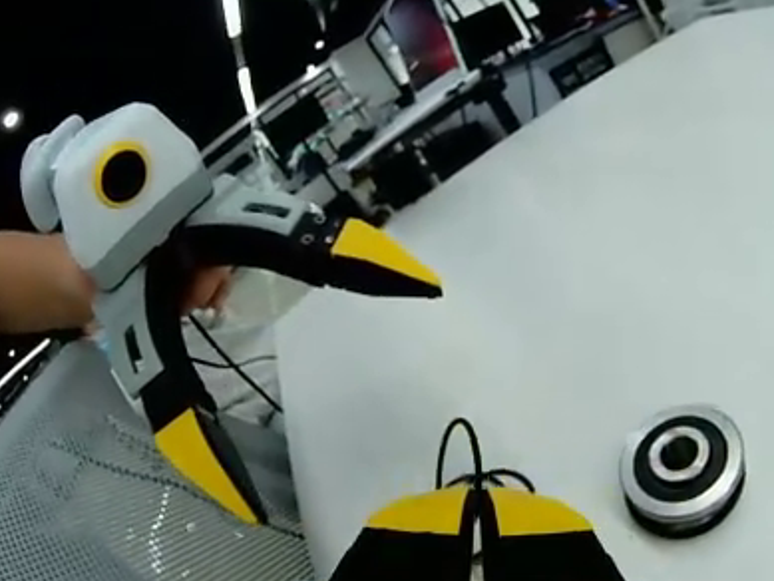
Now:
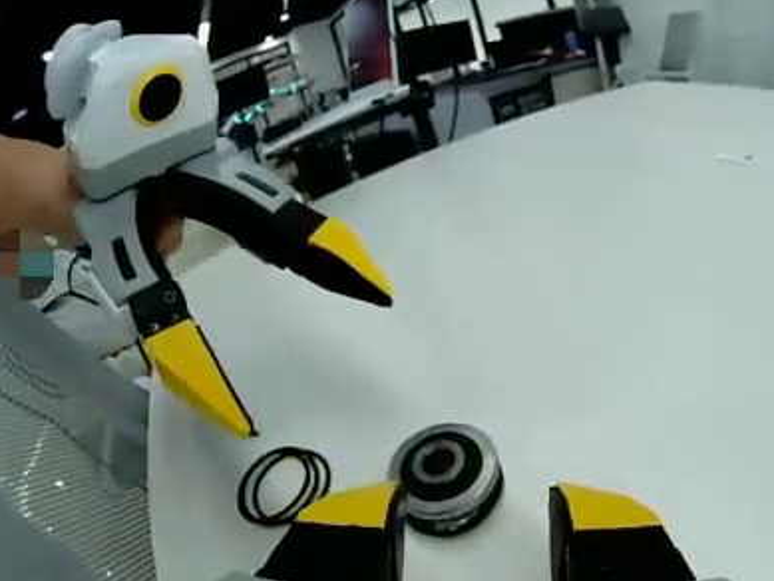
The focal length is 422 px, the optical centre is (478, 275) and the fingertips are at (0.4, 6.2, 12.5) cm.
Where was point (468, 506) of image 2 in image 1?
[715, 502]
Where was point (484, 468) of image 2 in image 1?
[729, 462]
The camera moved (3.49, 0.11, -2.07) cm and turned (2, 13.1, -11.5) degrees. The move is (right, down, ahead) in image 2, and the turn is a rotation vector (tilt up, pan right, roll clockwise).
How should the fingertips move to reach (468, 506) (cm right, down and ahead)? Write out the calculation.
In image 1: (715, 502)
Lens distortion: too large to triangulate
Depth by eye ≈ 12.7 cm
Right of the camera ≈ -0.3 cm
Down from the camera ≈ 7.8 cm
From the fingertips = (right, down, depth) − fingertips = (-0.3, 7.8, 12.7) − (0.4, 6.2, 12.5) = (-0.7, 1.6, 0.2) cm
Between the fingers? maybe
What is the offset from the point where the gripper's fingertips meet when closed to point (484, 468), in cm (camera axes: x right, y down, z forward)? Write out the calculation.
In image 1: (729, 462)
Lens distortion: too large to triangulate
Depth by eye ≈ 13.7 cm
Right of the camera ≈ 0.2 cm
Down from the camera ≈ 6.8 cm
From the fingertips = (right, down, depth) − fingertips = (0.2, 6.8, 13.7) − (0.4, 6.2, 12.5) = (-0.2, 0.6, 1.2) cm
Between the fingers? maybe
